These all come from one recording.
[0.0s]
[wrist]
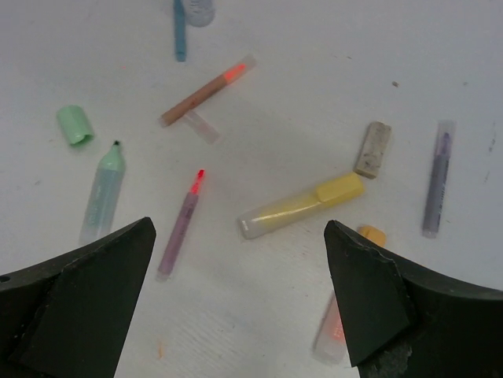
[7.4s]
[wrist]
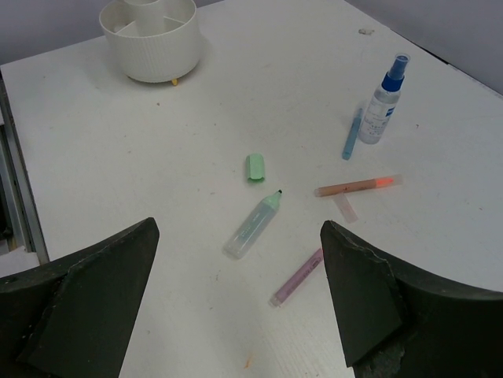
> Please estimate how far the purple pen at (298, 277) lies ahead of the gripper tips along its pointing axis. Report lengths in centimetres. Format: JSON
{"answer_cm": 5.9}
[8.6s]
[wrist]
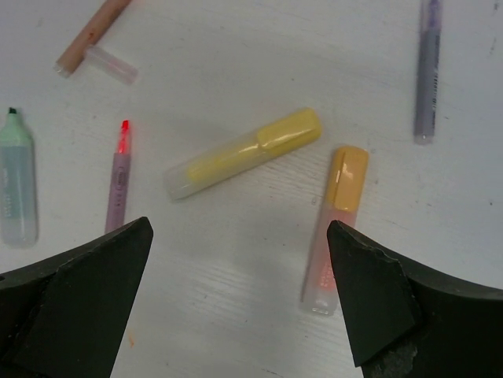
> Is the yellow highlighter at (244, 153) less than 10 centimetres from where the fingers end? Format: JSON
{"answer": true}
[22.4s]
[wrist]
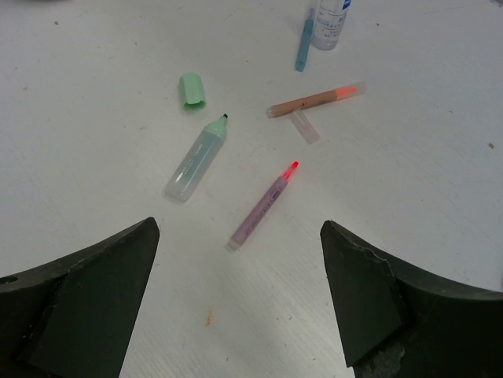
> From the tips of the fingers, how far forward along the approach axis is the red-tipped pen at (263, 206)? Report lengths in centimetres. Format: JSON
{"answer_cm": 8.8}
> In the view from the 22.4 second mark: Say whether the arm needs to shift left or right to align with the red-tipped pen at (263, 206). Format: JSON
{"answer": "right"}
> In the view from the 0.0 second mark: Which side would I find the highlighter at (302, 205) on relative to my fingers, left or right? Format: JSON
{"answer": "right"}
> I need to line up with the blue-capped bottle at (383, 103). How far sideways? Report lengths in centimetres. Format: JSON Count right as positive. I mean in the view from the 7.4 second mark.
{"right_cm": 17.2}
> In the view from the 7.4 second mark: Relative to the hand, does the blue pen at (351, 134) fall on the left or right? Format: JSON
{"answer": "right"}
